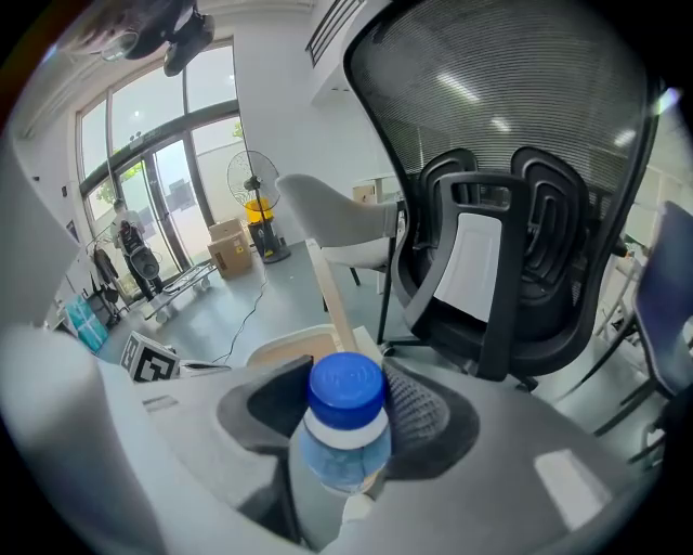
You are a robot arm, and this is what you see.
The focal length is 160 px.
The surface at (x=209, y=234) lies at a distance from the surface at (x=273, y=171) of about 1.6 m.
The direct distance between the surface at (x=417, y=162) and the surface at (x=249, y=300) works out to 1.6 m.
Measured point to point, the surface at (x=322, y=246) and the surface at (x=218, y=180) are 3.0 m apart.
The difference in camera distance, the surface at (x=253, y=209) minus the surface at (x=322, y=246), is 1.7 m.
